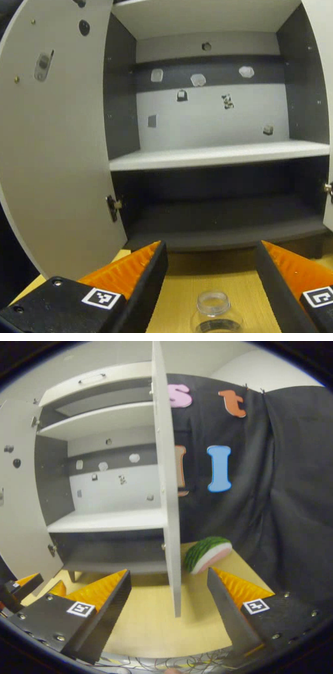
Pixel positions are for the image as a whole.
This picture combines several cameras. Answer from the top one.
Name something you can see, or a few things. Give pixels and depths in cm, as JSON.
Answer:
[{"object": "cabinet", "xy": [211, 113], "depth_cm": 60.8}]

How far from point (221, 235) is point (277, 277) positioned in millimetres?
341

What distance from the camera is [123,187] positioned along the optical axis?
47.8cm

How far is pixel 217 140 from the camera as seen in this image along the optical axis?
624mm

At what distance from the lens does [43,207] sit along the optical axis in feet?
0.740

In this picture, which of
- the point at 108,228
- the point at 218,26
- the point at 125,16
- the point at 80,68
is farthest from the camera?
the point at 218,26

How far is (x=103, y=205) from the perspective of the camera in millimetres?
375

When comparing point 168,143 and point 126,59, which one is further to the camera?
point 168,143

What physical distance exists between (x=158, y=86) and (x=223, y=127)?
0.841 feet

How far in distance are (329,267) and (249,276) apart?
20.0 cm

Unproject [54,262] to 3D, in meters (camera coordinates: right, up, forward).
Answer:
(-0.156, -0.142, 0.218)

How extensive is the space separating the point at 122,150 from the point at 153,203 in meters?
0.205

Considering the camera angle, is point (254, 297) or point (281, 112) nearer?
point (254, 297)

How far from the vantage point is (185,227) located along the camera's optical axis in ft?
1.535

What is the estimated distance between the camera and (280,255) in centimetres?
11.0

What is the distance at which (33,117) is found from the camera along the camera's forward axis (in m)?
0.214

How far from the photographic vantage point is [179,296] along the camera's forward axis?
0.382 meters

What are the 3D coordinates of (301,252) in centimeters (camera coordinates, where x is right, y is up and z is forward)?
(33.4, -26.7, 41.5)
